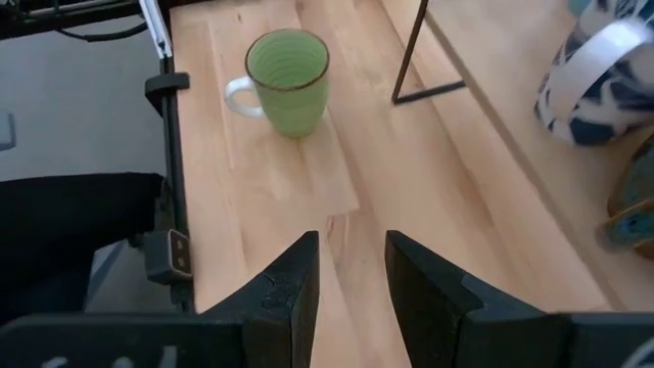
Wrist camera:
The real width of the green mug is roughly 9.5 cm.
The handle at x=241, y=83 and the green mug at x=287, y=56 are 6.4 cm apart.
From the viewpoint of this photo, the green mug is 37.7 cm away.
